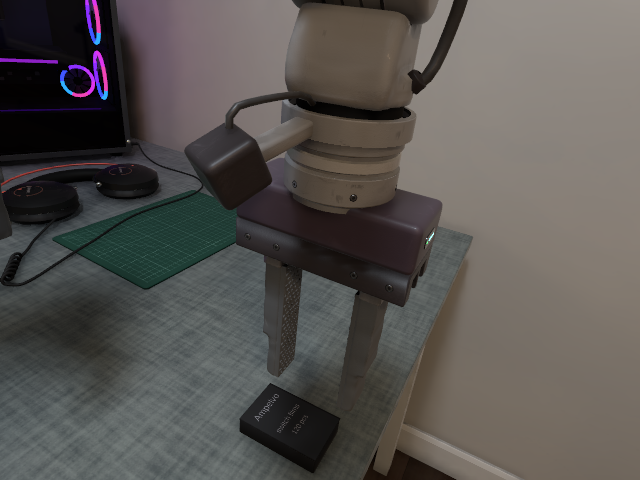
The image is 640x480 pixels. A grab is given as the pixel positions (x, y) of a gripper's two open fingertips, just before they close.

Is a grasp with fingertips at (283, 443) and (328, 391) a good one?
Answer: No

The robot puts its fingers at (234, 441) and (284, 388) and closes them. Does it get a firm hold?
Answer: Yes

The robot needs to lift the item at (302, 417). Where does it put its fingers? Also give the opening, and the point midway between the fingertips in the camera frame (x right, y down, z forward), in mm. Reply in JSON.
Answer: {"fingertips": [[253, 457], [317, 403]], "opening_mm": 85, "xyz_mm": [-30, 179, 398]}

